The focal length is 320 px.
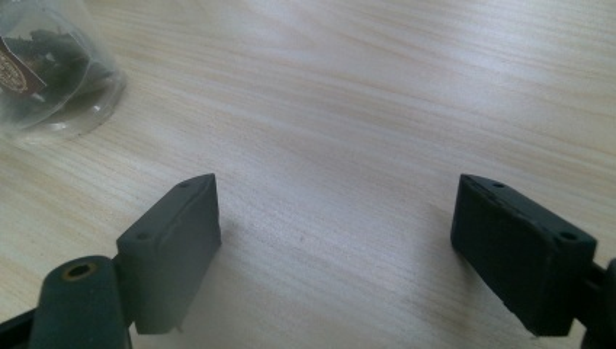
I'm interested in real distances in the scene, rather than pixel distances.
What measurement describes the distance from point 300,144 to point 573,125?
0.112m

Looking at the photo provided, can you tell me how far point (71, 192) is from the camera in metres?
0.116

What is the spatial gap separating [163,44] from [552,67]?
185 millimetres

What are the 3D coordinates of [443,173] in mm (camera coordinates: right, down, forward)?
(51, 0, 118)

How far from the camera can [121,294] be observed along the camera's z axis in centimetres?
6.2

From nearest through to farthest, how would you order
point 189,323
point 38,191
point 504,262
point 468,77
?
1. point 504,262
2. point 189,323
3. point 38,191
4. point 468,77

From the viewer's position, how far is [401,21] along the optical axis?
16.1cm

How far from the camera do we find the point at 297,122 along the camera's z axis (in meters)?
0.130

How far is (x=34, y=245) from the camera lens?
10.6cm

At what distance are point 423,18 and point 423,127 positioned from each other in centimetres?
7.1

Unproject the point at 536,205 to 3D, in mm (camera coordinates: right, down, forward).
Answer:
(51, 7, 70)

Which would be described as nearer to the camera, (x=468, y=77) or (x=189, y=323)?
(x=189, y=323)

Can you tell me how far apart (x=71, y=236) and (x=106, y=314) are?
0.254 feet

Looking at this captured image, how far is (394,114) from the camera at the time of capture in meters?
0.132

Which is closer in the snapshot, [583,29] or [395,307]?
[395,307]

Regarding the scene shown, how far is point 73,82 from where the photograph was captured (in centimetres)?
12.3

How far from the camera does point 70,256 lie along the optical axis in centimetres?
10.4

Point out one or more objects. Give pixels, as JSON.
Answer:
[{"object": "clear cup", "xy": [51, 66]}]
